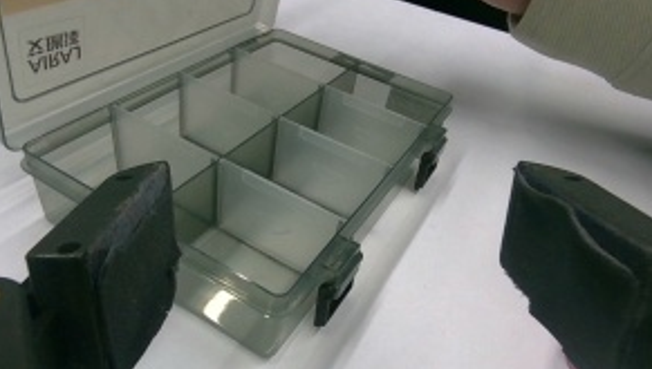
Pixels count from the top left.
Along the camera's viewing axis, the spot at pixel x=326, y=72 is 325 mm out.
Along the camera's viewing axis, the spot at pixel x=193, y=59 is 285 mm out.
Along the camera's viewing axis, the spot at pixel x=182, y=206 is 202 mm out.
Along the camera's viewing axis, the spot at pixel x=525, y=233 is 100 mm out.
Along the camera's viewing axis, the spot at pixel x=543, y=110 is 414 mm out.
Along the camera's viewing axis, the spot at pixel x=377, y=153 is 287 mm out.
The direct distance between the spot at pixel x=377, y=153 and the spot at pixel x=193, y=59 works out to 120 mm.
